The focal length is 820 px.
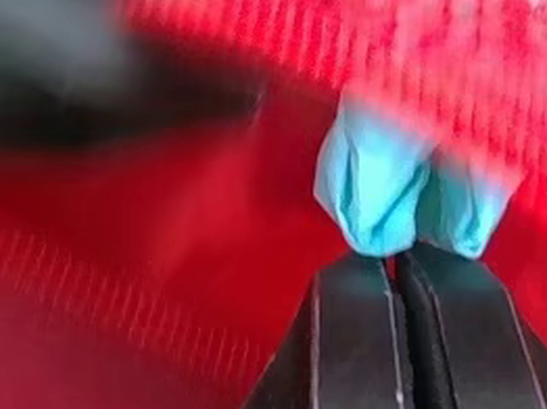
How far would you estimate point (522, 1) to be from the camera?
7.4cm

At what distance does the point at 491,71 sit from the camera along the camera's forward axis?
72 mm

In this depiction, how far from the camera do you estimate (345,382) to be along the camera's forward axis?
0.212ft

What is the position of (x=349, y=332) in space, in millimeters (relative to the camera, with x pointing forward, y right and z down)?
(69, 6, 11)

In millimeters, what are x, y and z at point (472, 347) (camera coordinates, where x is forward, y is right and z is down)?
(69, 17, 12)

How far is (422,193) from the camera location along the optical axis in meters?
0.078

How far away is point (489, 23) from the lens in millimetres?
73

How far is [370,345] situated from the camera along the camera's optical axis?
6.8 cm

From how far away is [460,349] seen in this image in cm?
6.9

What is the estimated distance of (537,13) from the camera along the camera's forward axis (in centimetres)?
7.4

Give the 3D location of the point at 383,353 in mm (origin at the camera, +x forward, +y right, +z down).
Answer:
(68, 9, 12)

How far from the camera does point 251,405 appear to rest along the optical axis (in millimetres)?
66
